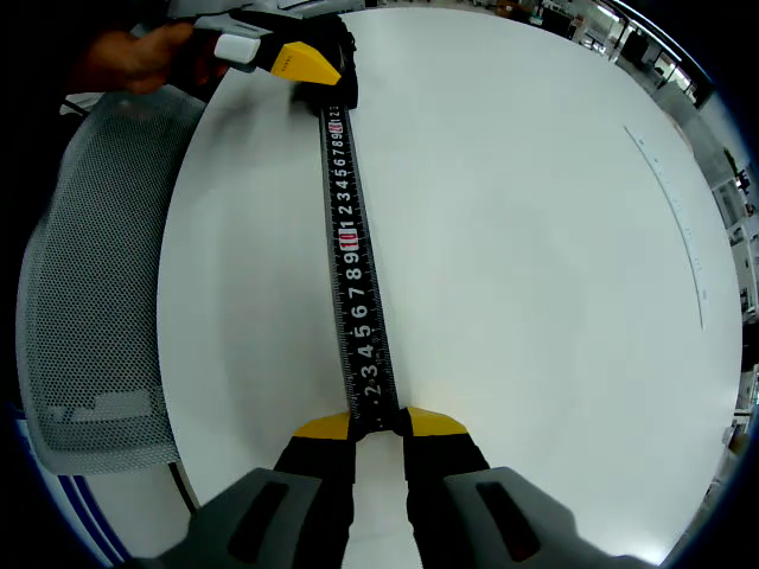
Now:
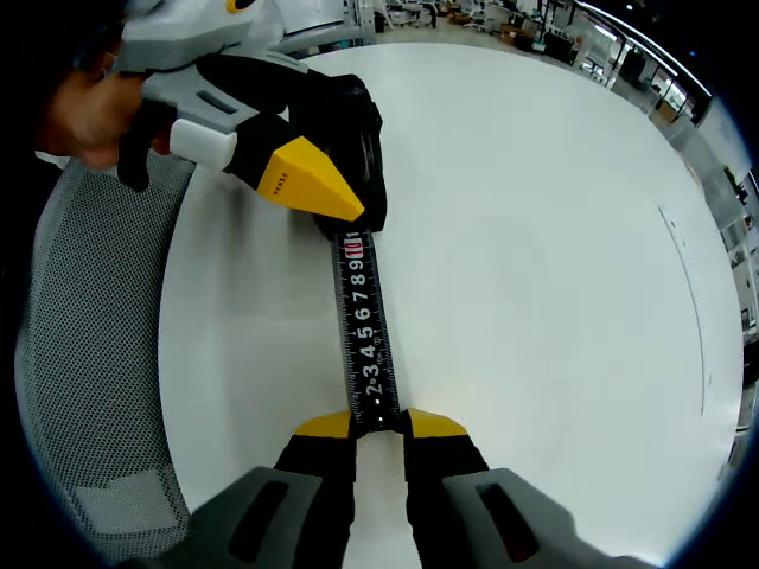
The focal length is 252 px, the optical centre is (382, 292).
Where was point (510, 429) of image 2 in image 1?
[474, 235]
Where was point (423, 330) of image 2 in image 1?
[386, 157]
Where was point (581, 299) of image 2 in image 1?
[530, 152]
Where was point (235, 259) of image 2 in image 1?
[243, 142]
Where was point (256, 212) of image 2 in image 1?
[262, 114]
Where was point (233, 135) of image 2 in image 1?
[258, 40]
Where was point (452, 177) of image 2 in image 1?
[413, 80]
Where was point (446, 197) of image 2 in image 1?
[407, 90]
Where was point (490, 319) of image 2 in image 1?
[442, 152]
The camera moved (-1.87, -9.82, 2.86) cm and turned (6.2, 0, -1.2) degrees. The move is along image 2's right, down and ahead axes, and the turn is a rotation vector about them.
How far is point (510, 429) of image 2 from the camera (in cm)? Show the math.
Match in image 1: (474, 235)
Lens distortion: too large to triangulate
Depth by eye ≈ 11.7 cm
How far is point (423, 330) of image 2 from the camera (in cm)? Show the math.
Match in image 1: (386, 157)
Lens distortion: too large to triangulate
Depth by eye ≈ 13.9 cm
